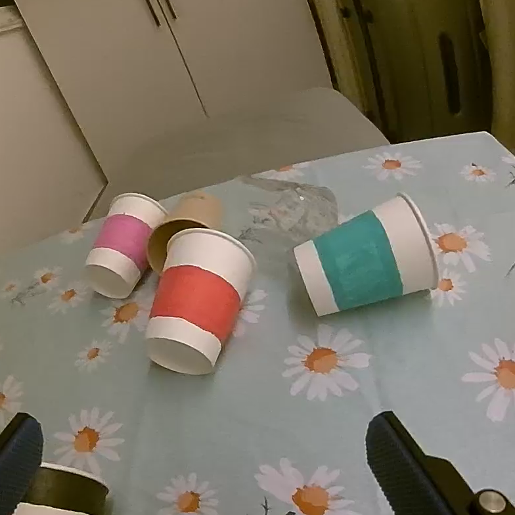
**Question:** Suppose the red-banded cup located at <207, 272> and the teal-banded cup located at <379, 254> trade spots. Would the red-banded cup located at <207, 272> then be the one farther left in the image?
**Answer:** No

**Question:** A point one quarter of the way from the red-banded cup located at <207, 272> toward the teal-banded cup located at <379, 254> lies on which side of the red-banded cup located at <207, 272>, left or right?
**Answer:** Right

